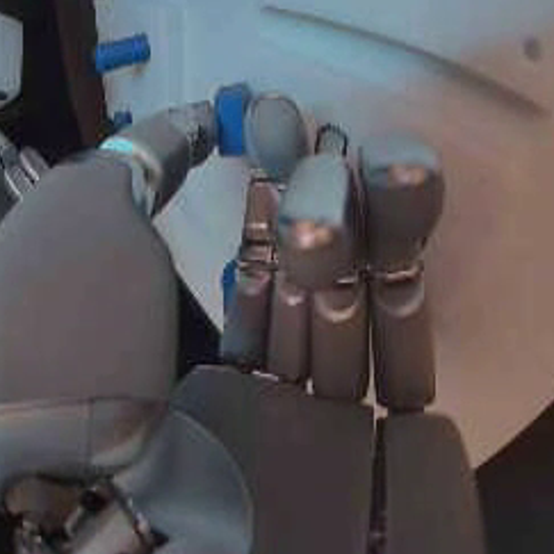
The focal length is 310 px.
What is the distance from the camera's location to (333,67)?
0.331 ft

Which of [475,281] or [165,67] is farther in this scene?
[165,67]

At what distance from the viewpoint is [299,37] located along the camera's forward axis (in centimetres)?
10.4

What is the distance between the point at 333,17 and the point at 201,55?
88mm

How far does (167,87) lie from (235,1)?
82 millimetres

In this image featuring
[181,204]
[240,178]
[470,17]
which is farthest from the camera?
[181,204]

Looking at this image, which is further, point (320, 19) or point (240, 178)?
point (240, 178)

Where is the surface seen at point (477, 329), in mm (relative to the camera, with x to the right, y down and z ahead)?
(76, 19, 107)

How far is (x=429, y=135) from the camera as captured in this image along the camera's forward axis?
0.090 meters

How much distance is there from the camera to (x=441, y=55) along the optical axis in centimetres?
7.4

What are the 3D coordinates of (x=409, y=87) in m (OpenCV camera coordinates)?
(0.044, -0.045, 0.087)

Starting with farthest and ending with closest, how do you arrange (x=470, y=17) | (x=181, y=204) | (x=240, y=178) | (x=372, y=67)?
(x=181, y=204) > (x=240, y=178) > (x=372, y=67) > (x=470, y=17)

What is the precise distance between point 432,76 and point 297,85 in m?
0.054

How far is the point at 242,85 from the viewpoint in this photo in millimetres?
129

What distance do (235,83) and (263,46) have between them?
2.0cm

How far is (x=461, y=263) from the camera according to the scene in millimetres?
101

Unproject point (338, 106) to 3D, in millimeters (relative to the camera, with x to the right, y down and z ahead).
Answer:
(24, -49, 106)

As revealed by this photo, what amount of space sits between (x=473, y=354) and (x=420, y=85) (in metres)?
0.083

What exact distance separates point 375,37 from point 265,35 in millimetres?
51

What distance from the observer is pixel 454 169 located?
0.291ft

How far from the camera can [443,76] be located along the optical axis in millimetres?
78

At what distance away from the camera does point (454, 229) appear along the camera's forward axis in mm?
98

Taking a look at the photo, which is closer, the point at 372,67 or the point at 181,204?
the point at 372,67
